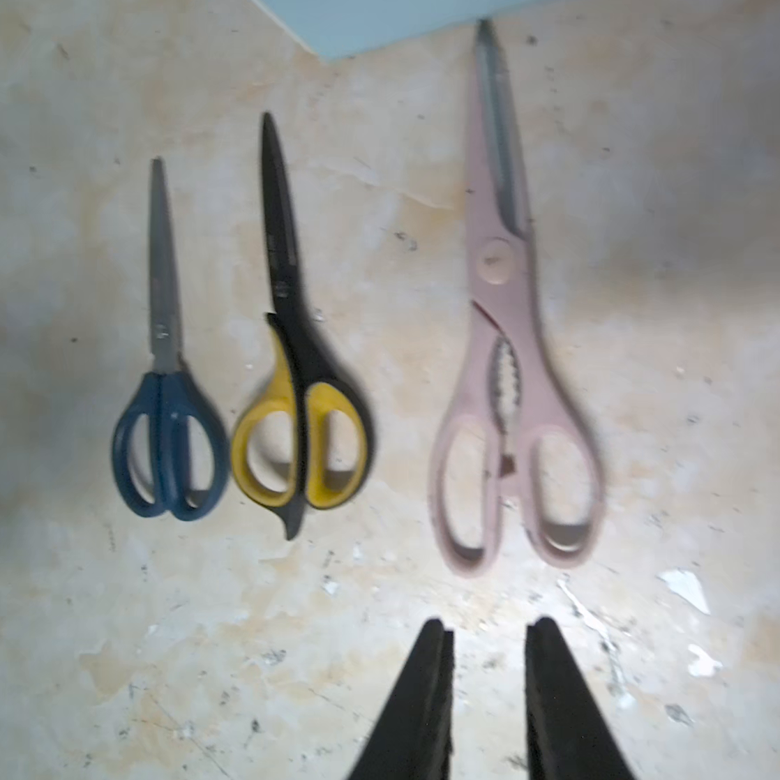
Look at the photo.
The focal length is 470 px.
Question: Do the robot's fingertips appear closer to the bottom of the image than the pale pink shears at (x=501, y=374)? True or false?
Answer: true

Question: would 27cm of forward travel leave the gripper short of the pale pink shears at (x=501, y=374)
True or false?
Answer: false

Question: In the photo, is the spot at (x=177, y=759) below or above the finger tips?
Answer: below

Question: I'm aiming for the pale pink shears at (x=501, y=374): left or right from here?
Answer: right

